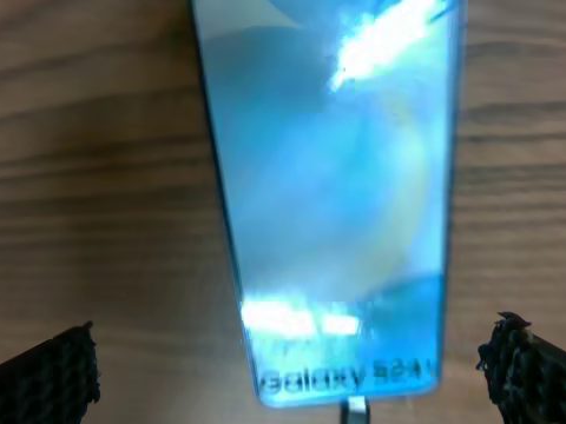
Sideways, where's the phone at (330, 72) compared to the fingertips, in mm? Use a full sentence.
The sideways correction needed to align the end effector with the phone at (330, 72) is 15 mm to the right.
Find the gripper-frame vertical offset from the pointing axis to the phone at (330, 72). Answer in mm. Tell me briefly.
The gripper should go 60 mm up.
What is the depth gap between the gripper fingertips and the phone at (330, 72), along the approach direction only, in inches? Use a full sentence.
Measured along the approach axis, the fingertips are short of the phone at (330, 72) by 1.7 in.
